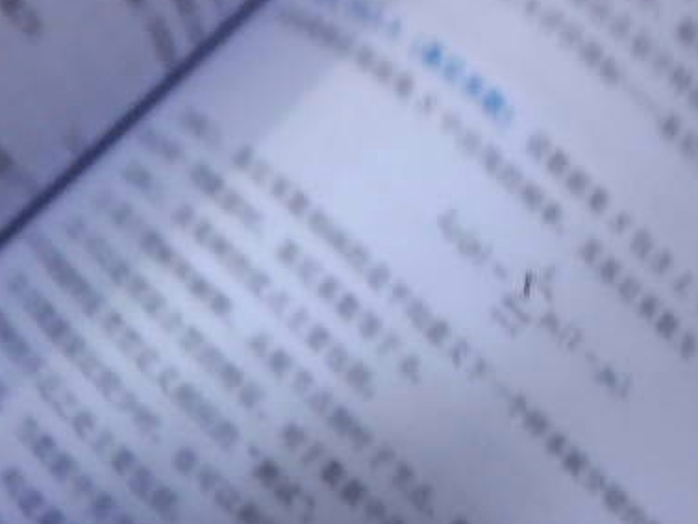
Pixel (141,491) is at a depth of nine centimetres.
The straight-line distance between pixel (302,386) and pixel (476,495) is two centimetres.
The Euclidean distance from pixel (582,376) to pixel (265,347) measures four centimetres.
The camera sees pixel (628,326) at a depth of ten centimetres.
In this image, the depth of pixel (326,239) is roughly ten centimetres.
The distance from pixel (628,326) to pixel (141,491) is six centimetres.
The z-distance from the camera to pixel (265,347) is ten centimetres.
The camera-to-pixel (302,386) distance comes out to ten centimetres.
